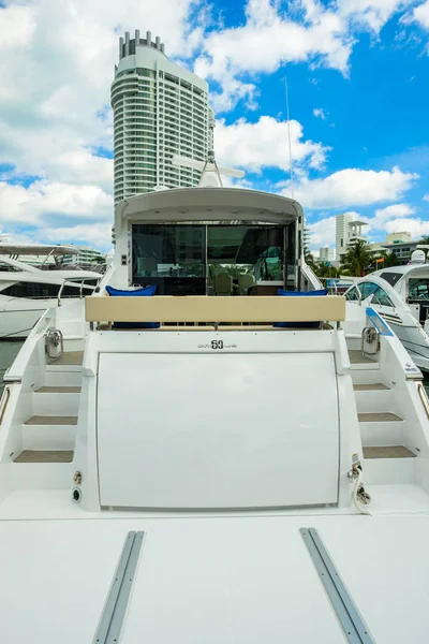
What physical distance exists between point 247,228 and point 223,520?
4.03m

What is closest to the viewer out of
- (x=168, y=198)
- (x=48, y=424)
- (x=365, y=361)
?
(x=48, y=424)

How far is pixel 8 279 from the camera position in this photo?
1709 centimetres

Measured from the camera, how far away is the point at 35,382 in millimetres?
3207

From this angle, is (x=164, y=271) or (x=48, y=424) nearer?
(x=48, y=424)

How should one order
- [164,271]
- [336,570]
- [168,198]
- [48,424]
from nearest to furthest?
[336,570]
[48,424]
[168,198]
[164,271]

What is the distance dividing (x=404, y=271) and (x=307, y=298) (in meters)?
10.5

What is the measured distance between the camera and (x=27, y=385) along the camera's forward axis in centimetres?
300

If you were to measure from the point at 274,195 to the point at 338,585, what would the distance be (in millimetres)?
3782

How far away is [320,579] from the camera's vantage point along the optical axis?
65.1 inches

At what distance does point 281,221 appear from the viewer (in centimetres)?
522

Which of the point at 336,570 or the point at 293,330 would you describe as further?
the point at 293,330

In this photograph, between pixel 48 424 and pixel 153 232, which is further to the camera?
pixel 153 232

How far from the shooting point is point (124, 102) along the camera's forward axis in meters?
39.3

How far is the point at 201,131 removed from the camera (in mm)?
19375

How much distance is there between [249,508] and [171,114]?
1024 inches

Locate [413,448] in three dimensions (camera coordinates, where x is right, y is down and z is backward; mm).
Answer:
(1399, 886, -2785)

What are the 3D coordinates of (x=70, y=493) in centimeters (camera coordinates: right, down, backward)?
(-90, 106, -246)

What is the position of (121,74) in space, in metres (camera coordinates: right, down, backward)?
(-11.16, -29.74, -47.66)

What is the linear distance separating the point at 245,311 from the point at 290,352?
14.9 inches

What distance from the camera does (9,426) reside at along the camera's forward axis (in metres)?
2.66

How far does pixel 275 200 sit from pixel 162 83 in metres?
28.9

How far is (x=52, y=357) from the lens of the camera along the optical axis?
12.1 feet
